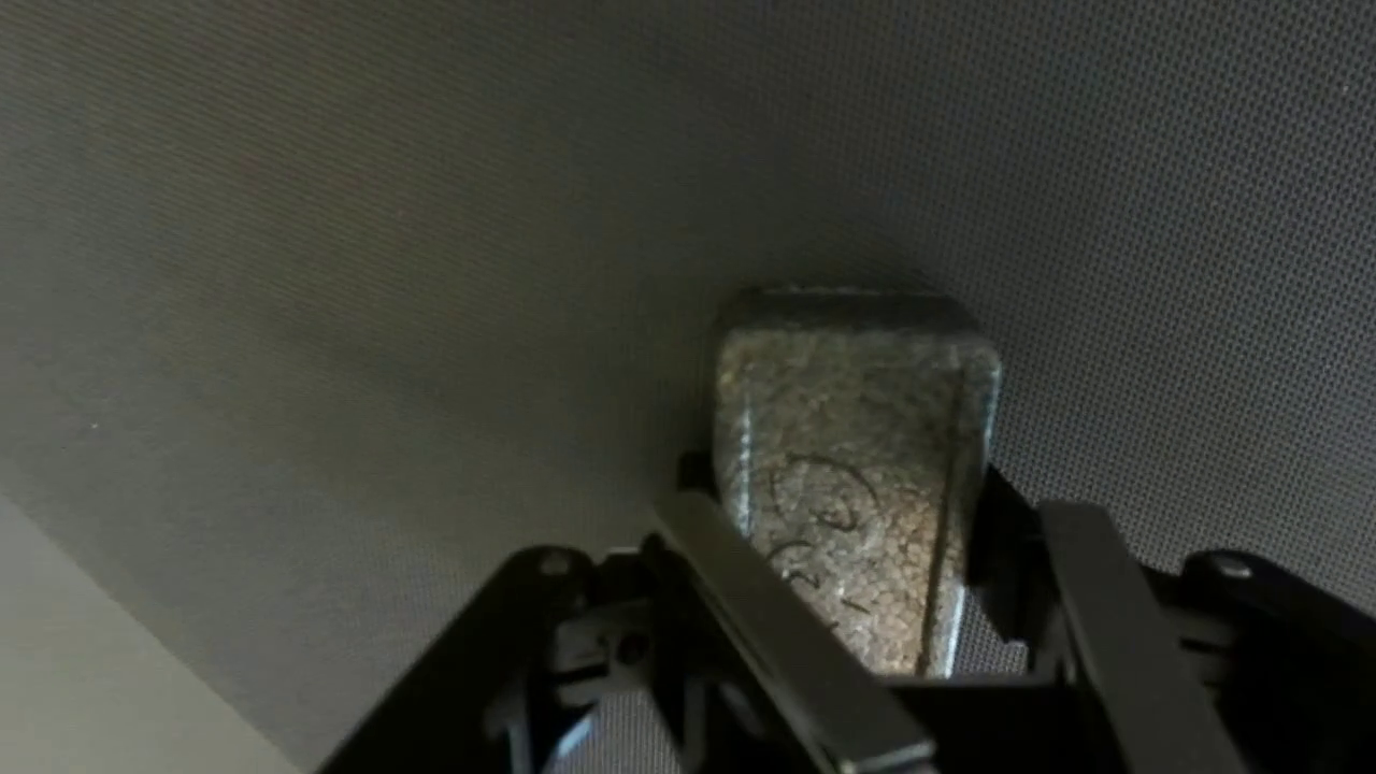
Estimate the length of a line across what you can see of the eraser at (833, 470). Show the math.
True size ≈ 4.8 cm
Opposite edges: (713, 450), (979, 495)
Apparent size = √((979 - 713)² + (495 - 450)²) = 270 px
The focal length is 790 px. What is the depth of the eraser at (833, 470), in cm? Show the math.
Distance from the camera = focal length × true size / apparent size = 790 × 4.8 / 270 = 14.0 cm
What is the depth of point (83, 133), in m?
0.155
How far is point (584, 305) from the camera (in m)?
0.163
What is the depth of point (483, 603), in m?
0.103
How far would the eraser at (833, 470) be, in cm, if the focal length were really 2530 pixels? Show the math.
Distance from the camera = focal length × true size / apparent size = 2530 × 4.8 / 270 = 45.0 cm
